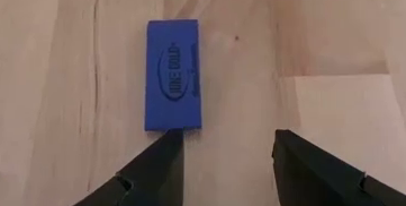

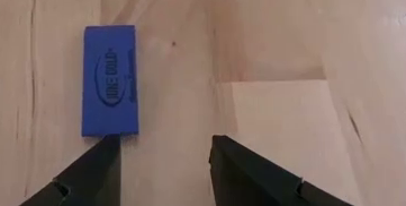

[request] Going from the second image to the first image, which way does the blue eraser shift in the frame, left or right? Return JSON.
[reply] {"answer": "right"}
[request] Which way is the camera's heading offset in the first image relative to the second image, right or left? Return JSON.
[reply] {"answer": "left"}
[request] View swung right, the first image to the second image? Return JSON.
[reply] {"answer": "yes"}
